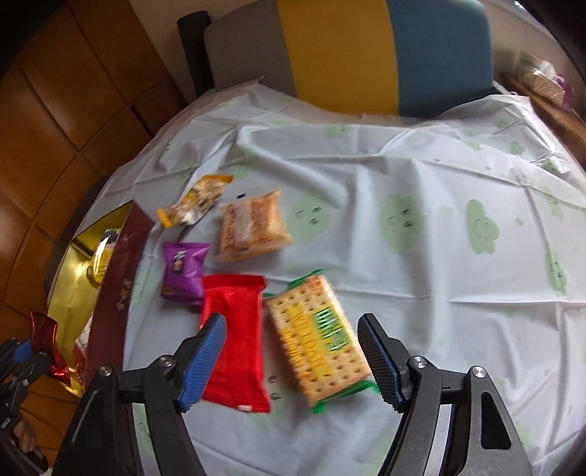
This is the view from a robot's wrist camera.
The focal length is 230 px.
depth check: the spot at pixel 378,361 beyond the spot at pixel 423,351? No
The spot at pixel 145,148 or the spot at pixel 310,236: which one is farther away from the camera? The spot at pixel 145,148
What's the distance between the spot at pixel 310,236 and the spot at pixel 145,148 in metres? Approximately 0.717 m
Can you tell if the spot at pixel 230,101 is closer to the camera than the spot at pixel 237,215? No
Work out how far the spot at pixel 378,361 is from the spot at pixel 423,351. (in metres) Approximately 0.084 m
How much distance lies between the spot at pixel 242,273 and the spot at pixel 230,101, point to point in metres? Approximately 0.549 m
